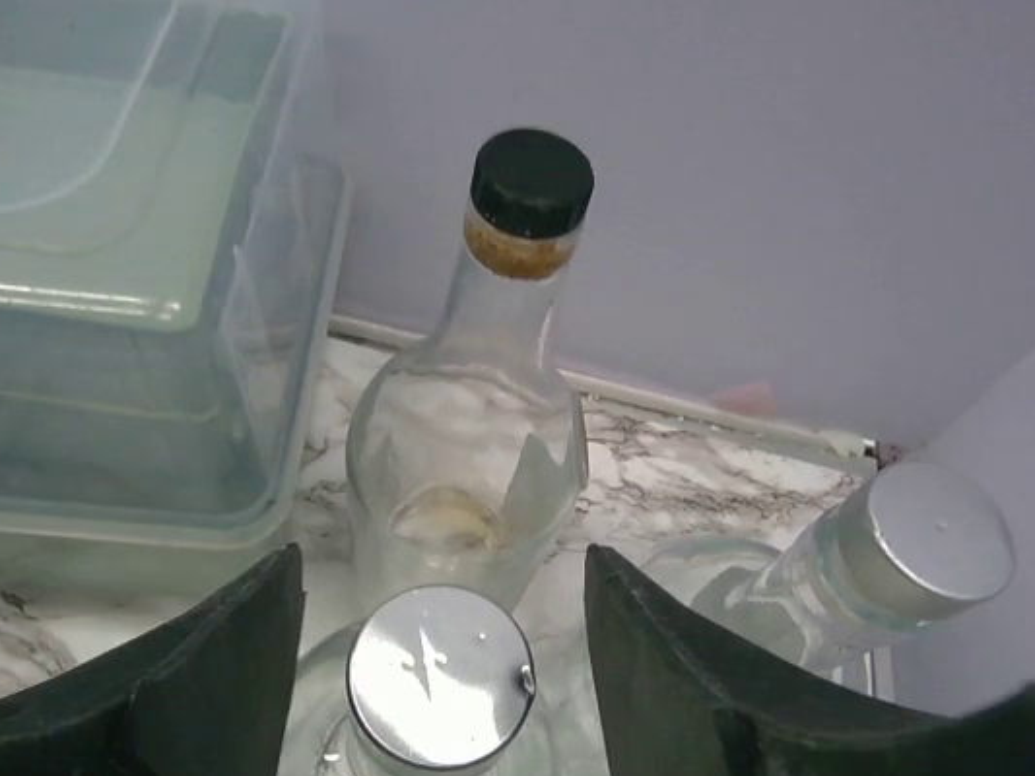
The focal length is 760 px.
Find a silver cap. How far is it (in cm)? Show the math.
Pixel: (925, 544)
Edge pixels: (848, 573), (997, 507)
Apparent size = √((997 − 848)² + (573 − 507)²) = 163 px
Real size ≈ 3.4 cm
Distance from the camera = focal length × real size / apparent size = 760 × 3.4 / 163 = 15.9 cm
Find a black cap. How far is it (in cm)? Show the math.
Pixel: (533, 181)
Edge pixels: (473, 169), (588, 198)
Apparent size = √((588 − 473)² + (198 − 169)²) = 119 px
Real size ≈ 2.7 cm
Distance from the camera = focal length × real size / apparent size = 760 × 2.7 / 119 = 17.2 cm
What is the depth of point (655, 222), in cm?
38.2
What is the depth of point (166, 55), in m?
0.253
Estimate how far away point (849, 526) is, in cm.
16.4
